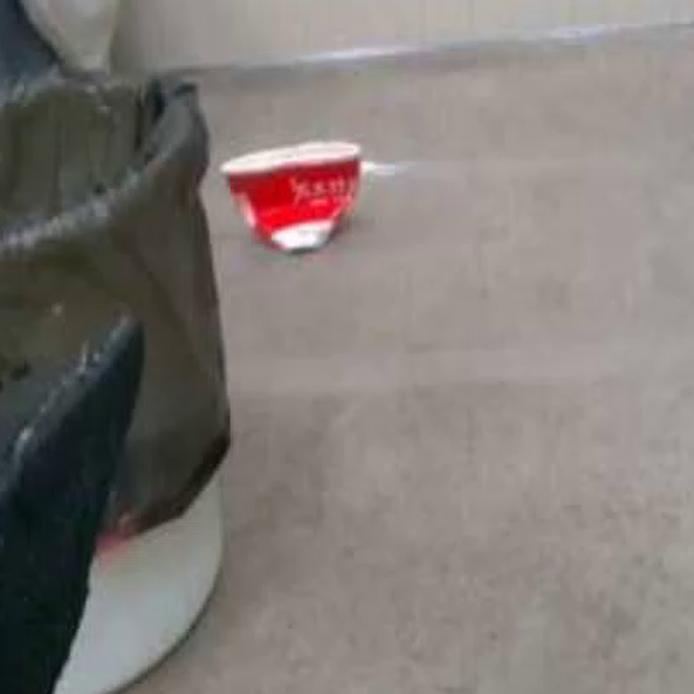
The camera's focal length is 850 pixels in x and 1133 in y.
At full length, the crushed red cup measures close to 13.5 centimetres.
